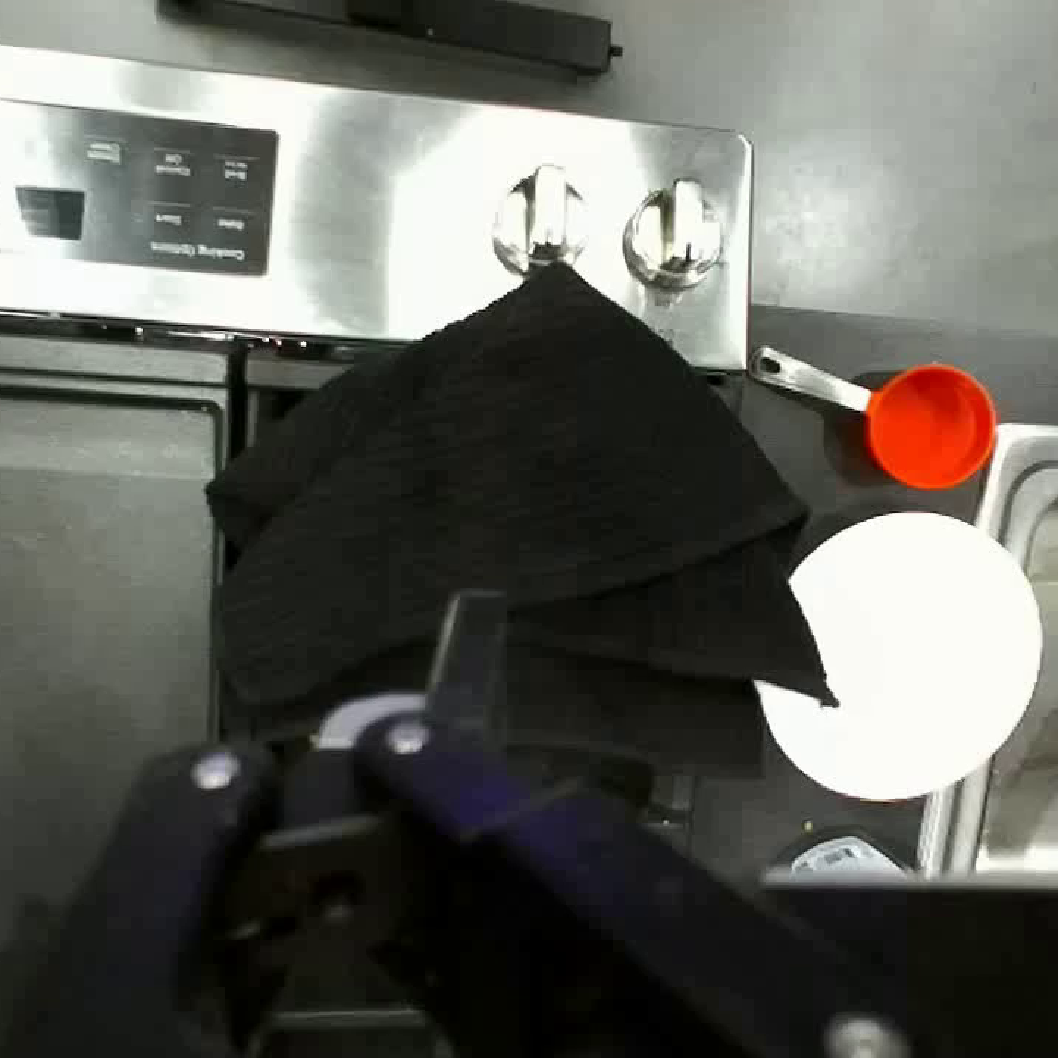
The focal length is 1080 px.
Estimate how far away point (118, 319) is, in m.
0.53
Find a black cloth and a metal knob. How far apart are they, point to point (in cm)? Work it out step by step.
Black cloth: at (519, 460), depth ≈ 50.9 cm
Metal knob: at (676, 237), depth ≈ 54.9 cm
Difference in the image plane ≈ 14.0 cm
Depth difference = 54.9 - 50.9 = 4.0 cm
Straight-line distance = sqrt(difference in the image plane^2 + depth difference^2) = sqrt(14.0^2 + 4.0^2) = 14.6 cm
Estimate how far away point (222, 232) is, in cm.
54.3
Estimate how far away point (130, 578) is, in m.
0.53
